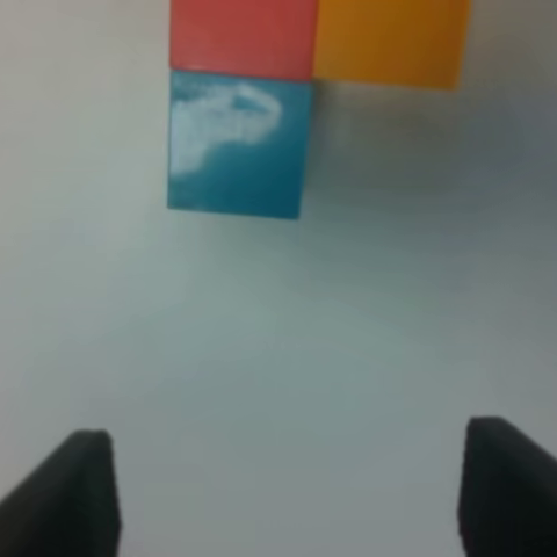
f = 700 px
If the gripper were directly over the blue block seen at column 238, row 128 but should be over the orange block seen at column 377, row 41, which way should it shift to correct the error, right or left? right
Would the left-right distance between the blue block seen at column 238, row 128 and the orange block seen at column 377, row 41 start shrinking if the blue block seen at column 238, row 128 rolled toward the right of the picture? yes
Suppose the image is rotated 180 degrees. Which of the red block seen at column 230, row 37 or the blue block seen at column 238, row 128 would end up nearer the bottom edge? the red block
